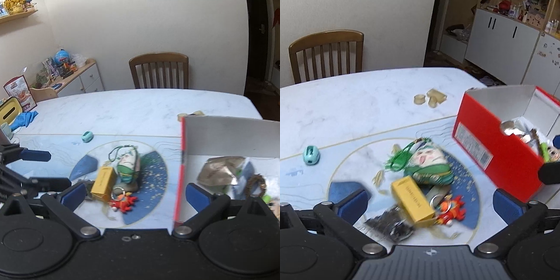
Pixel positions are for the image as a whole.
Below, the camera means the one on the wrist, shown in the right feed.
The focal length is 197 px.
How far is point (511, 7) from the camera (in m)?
2.031
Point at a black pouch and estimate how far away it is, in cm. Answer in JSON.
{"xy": [388, 224], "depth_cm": 23.4}
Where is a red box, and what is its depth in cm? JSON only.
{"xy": [485, 139], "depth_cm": 33.7}
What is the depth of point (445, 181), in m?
0.283
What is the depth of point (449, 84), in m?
0.614
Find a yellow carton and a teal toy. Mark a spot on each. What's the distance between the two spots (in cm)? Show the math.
Yellow carton: at (413, 198), depth ≈ 26.3 cm
Teal toy: at (311, 155), depth ≈ 29.6 cm
Difference across the image ≈ 19.1 cm
Depth difference = 29.6 - 26.3 = 3.3 cm
Total distance = √(difference across the image² + depth difference²) = √(19.1² + 3.3²) = 19.4 cm
